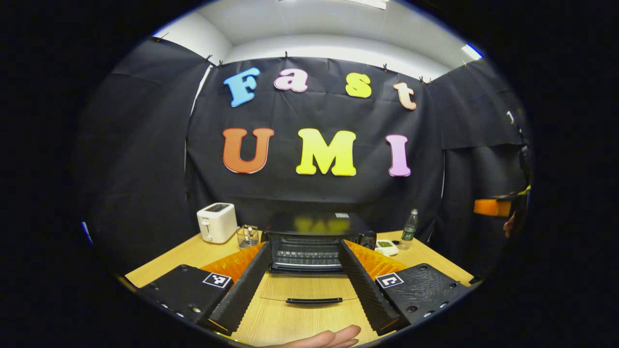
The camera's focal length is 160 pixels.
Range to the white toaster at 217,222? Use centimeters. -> 49.3 cm
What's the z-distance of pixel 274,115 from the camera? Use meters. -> 0.808 m
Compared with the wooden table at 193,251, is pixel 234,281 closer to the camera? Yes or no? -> yes
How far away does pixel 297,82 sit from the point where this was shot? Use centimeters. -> 82.7 cm
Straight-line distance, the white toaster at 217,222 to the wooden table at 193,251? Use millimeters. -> 184 mm
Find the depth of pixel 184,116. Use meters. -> 0.647 m
